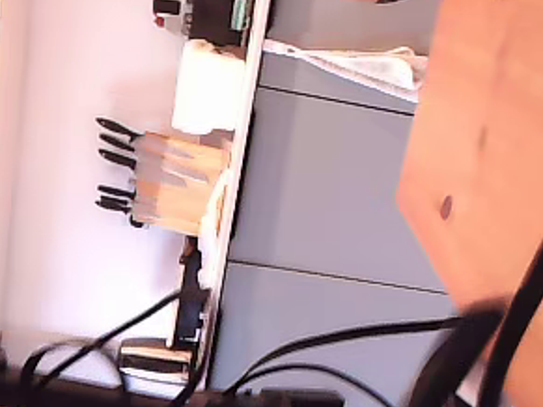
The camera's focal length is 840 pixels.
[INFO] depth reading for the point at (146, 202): 2.72 metres
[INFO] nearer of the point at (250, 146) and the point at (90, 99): the point at (250, 146)
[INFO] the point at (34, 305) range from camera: 2.82 metres
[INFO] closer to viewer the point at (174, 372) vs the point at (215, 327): the point at (215, 327)
